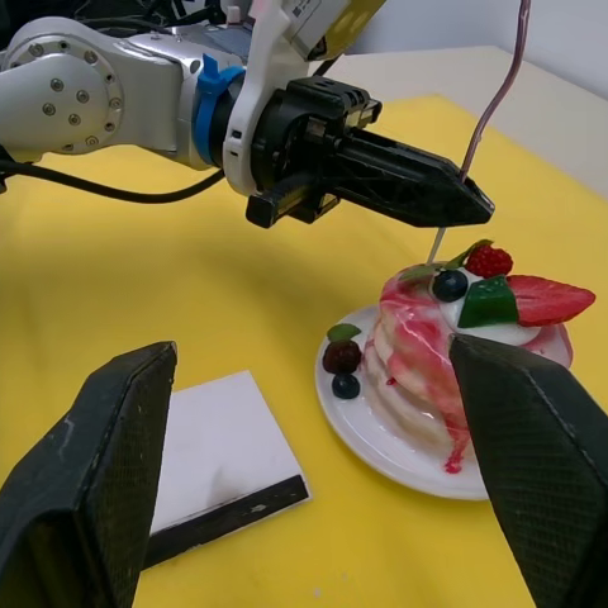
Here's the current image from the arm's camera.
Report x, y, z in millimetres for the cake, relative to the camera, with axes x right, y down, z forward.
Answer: [83, -6, 201]
